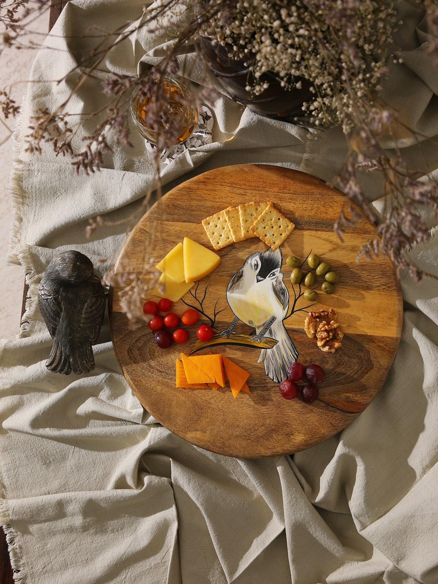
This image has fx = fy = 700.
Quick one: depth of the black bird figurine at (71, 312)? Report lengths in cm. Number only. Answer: 87.0
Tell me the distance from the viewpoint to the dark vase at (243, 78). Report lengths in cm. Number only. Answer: 77.8
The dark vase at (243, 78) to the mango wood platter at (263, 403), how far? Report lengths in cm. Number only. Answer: 38.5
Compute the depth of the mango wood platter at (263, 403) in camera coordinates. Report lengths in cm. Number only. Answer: 86.9
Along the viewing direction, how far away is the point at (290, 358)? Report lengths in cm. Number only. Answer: 87.0
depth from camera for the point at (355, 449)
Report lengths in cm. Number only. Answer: 87.8
